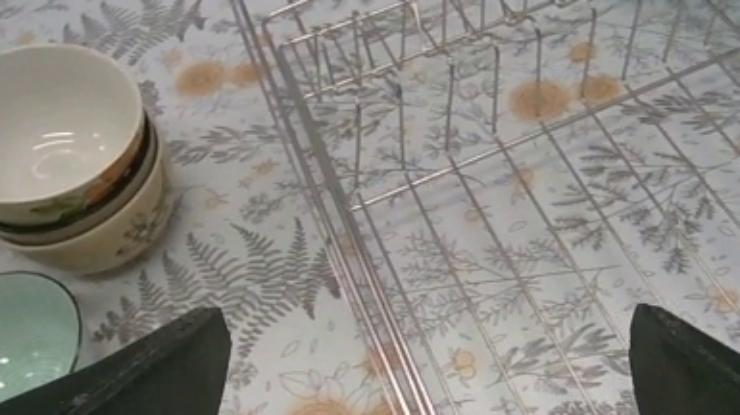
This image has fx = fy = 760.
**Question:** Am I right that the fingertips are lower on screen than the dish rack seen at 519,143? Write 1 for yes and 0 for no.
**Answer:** 1.

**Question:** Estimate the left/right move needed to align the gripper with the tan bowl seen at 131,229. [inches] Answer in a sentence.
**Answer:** Seen from the wrist camera, the tan bowl seen at 131,229 is offset from the fingertips by 6.9 in to the left.

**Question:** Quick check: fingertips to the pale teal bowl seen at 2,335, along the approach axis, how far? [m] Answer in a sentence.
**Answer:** In the gripper's forward direction, the gap from the tips to the pale teal bowl seen at 2,335 measures 0.144 m.

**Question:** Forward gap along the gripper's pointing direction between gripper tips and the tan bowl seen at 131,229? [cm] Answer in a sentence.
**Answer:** Counting only the direction the gripper points, the tan bowl seen at 131,229 is ahead of the jaw tips by 19.8 cm.

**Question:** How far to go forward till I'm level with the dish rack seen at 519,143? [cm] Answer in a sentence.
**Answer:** The approach-axis offset between the TCP and the dish rack seen at 519,143 is 25.2 cm.

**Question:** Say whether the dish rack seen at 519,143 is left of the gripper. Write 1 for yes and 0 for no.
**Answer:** 0

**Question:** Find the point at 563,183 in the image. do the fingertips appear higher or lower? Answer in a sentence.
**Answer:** In the image, the fingertips appear lower than the point at 563,183.

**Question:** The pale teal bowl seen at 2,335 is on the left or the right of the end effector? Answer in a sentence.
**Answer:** To reach the pale teal bowl seen at 2,335, the hand has to go left.

